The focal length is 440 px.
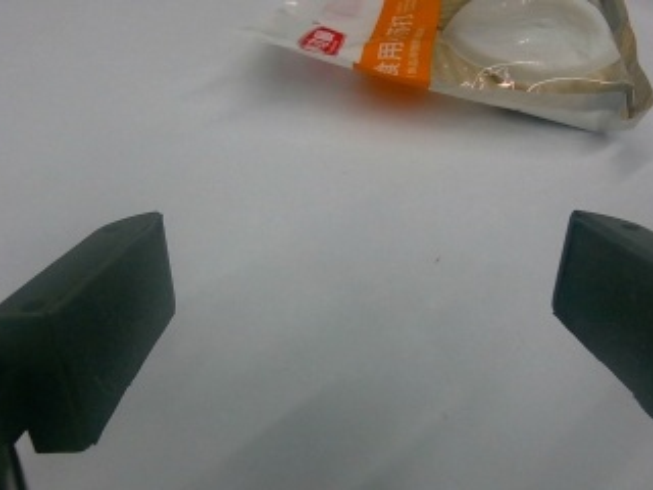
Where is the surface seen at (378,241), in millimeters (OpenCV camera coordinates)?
(20, -1, 171)

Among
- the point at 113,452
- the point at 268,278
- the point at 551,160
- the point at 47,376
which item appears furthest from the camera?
the point at 551,160

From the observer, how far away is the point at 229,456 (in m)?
0.122

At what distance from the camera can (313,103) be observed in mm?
227

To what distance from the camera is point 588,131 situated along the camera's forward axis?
0.721 ft

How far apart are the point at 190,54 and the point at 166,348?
0.605 feet

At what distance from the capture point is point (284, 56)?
0.843ft

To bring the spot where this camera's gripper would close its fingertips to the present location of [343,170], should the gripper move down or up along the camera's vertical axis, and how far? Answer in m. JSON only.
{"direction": "up", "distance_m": 0.028}

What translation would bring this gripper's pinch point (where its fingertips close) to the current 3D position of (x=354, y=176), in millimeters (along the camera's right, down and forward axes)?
(5, -25, 86)

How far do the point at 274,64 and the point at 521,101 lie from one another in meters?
0.133

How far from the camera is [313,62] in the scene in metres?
0.253

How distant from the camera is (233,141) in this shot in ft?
0.676

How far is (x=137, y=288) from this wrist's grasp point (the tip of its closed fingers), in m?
0.050

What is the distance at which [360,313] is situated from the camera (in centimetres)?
15.1

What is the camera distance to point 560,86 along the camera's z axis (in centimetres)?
20.7

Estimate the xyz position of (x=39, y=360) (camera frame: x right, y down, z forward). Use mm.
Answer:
(-40, 16, 62)

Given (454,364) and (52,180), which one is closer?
(454,364)

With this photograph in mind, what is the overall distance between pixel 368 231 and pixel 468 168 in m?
0.061

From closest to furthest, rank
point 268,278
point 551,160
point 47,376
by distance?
1. point 47,376
2. point 268,278
3. point 551,160

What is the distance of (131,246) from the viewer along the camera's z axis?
0.265 feet

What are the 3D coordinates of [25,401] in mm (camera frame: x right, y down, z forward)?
(-43, 22, 63)

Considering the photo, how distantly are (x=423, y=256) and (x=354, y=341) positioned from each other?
4.5 centimetres

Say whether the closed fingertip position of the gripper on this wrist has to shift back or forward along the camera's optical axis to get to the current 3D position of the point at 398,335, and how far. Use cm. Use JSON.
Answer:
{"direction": "forward", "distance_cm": 3.9}

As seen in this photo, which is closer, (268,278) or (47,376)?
(47,376)

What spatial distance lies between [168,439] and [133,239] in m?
0.071

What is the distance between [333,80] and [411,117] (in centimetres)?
5.0
